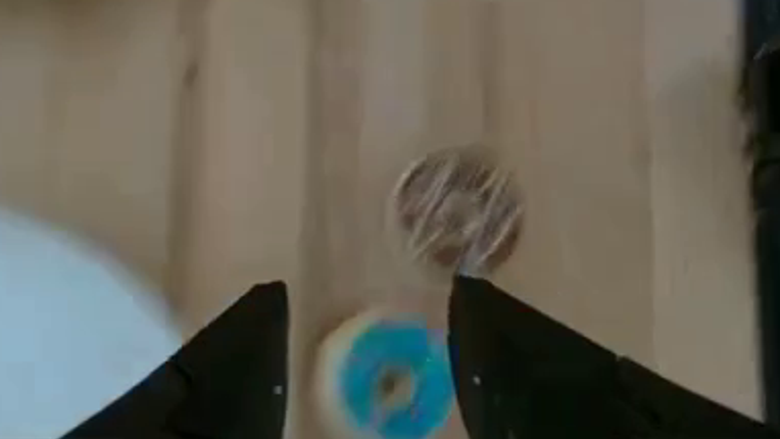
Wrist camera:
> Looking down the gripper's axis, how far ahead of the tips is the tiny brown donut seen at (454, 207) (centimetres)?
14.6 centimetres.
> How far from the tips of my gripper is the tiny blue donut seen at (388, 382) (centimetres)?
It measures 14.6 centimetres.
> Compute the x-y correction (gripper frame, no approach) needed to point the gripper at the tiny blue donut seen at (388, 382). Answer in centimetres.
In gripper coordinates, pointing the fingers straight at the tiny blue donut seen at (388, 382) calls for a shift of 2.2 centimetres to the right and 9.7 centimetres down.
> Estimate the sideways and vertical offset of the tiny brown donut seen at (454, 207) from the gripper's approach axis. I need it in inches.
It's 2.0 inches to the right and 1.7 inches down.
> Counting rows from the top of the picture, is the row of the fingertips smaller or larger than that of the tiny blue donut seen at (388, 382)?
The row number is smaller for the fingertips.
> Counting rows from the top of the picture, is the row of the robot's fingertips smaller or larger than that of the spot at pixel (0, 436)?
The row number is smaller for the robot's fingertips.
